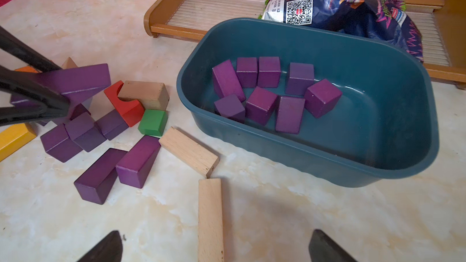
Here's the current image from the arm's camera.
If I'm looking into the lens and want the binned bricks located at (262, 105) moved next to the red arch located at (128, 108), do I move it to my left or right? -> right
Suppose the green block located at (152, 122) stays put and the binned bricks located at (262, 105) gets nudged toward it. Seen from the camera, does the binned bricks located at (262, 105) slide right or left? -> left
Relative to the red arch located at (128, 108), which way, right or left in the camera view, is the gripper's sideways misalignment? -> right
